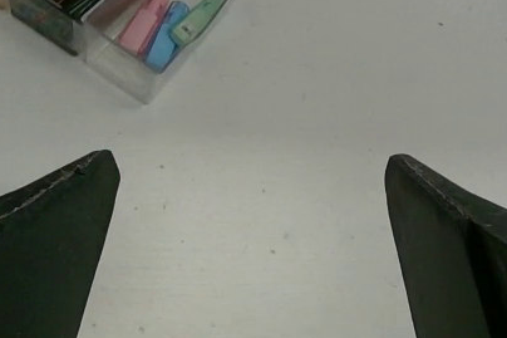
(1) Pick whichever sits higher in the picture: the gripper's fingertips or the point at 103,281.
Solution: the gripper's fingertips
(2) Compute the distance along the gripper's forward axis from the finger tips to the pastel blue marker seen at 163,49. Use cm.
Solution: 25.9 cm
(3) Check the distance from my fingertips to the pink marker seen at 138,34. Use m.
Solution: 0.353 m
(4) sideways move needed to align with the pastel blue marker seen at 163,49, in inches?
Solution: left 3.7 in
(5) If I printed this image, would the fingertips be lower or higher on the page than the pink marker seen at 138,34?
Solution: lower
